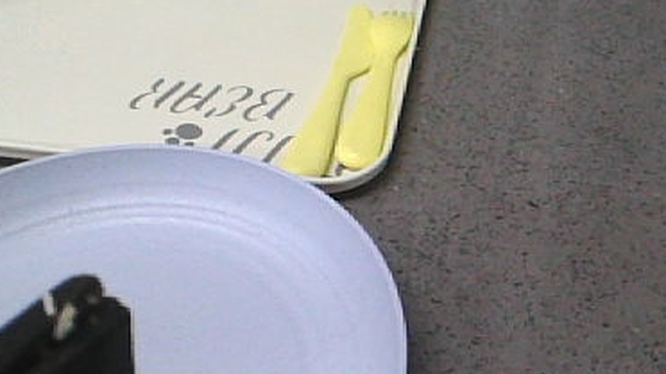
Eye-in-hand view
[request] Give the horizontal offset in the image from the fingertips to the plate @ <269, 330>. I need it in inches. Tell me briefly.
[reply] Approximately 2.2 inches left.
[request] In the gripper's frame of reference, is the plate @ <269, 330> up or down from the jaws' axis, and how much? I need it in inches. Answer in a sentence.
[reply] You'd move 5.5 inches down.
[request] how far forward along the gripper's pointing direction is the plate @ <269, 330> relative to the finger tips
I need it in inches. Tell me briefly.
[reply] Close to 7.7 inches.
